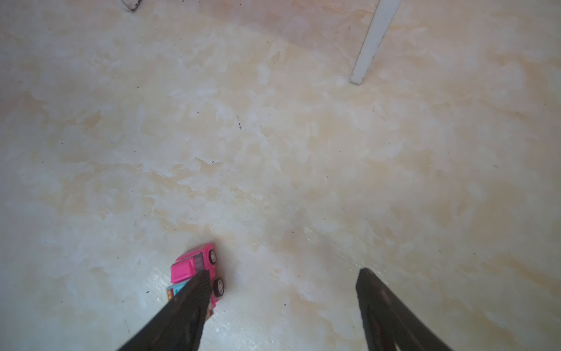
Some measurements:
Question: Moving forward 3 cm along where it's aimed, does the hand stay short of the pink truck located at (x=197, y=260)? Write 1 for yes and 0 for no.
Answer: 1

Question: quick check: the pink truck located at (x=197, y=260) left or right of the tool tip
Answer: Horizontally, the pink truck located at (x=197, y=260) is offset from the gripper to the left.

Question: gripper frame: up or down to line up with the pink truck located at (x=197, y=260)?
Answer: In the tool frame, the vertical direction toward the pink truck located at (x=197, y=260) is down.

